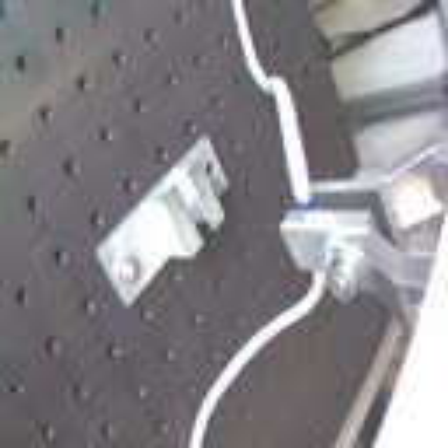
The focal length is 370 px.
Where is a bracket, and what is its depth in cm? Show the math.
Location: (162, 225)
Edges: (114, 283), (222, 169)
Size in pixels = sqrt((222 - 114)**2 + (283 - 169)**2) = 157 px
Actual size ~ 9.2 cm
Depth = focal length * actual size / size in pixels = 370 * 9.2 / 157 = 21.7 cm
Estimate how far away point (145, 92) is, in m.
0.220
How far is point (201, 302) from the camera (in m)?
0.243
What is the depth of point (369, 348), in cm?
36.8
